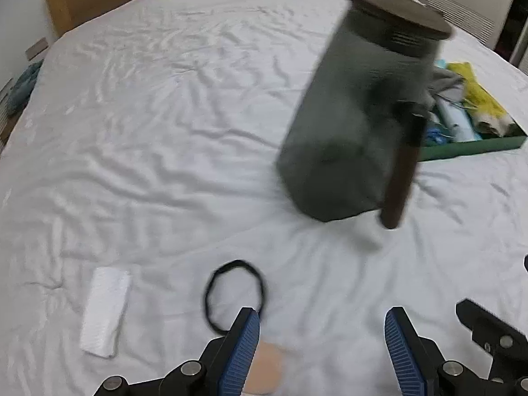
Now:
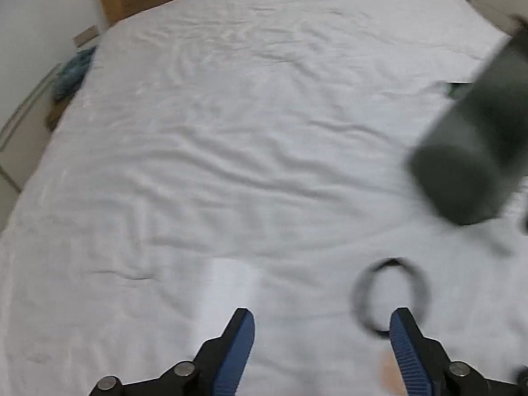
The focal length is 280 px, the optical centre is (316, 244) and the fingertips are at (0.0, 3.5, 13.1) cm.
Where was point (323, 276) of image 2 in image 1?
[177, 280]
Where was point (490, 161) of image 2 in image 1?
[344, 151]
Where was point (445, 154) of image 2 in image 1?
[296, 149]
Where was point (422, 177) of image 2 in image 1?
[285, 176]
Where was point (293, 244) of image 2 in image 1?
[158, 251]
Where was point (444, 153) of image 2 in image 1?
[296, 148]
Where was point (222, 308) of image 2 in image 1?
[101, 310]
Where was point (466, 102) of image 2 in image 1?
[312, 92]
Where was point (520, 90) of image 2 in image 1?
[360, 68]
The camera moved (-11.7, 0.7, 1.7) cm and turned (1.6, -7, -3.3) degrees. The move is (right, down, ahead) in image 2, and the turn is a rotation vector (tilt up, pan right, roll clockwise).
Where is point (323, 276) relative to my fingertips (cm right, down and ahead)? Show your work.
Match in image 1: (177, 280)
Lens distortion: too large to triangulate
Depth ≈ 25.6 cm
Right of the camera = (x - centre x) × depth / focal length = (323 - 316) × 25.6 / 280 = 0.6 cm
Down from the camera = (y - centre y) × depth / focal length = (276 - 244) × 25.6 / 280 = 2.9 cm
Offset = (right, down, depth) - fingertips = (0.6, 2.9, 25.6) - (0.0, 3.5, 13.1) = (0.6, -0.6, 12.5) cm
Between the fingers? no
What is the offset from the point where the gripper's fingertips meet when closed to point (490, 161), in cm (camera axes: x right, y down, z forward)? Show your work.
Match in image 1: (344, 151)
Lens distortion: too large to triangulate
Depth ≈ 22.3 cm
Right of the camera ≈ 16.7 cm
Down from the camera ≈ -7.9 cm
Offset = (right, down, depth) - fingertips = (16.7, -7.9, 22.3) - (0.0, 3.5, 13.1) = (16.7, -11.4, 9.2) cm
Between the fingers? no
